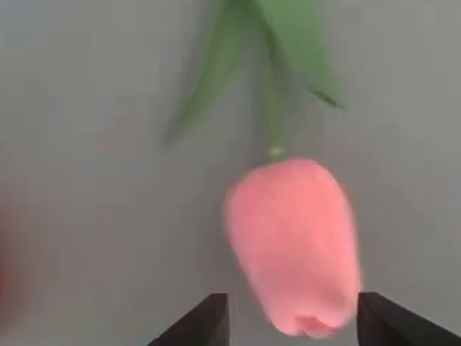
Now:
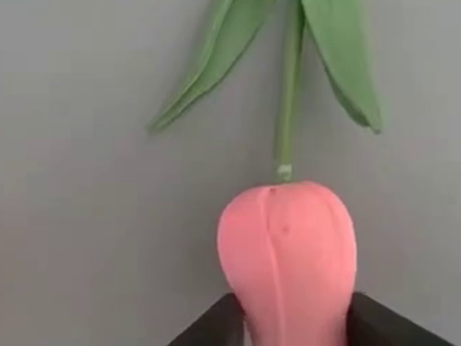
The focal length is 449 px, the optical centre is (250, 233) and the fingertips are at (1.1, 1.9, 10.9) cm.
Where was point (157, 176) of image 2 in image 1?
[174, 177]
